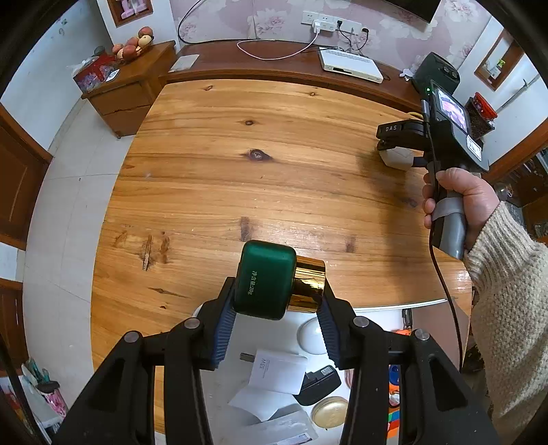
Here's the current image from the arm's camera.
The depth of the green jar at x=265, y=279 is 9.3 centimeters.
In this image, the depth of the point at x=238, y=382 is roughly 20.6 centimeters.
The vector from the wooden bench at x=274, y=178 to the green jar at x=265, y=279 has a length of 21.2 centimeters.
The depth of the wooden bench at x=274, y=178 is 28.4 centimeters.
Of the gold cap at x=308, y=285 and the point at x=371, y=113, the shallower in depth is the gold cap at x=308, y=285.
Subtracting the depth of the white charger block at x=277, y=371 from that of the white tray at x=424, y=311 gives 5.9 centimeters.
The z-distance from the camera to the black adapter at x=316, y=384 is 19.3 centimeters.
From where the picture was taken, the point at x=412, y=190 is about 29.8 centimeters away.
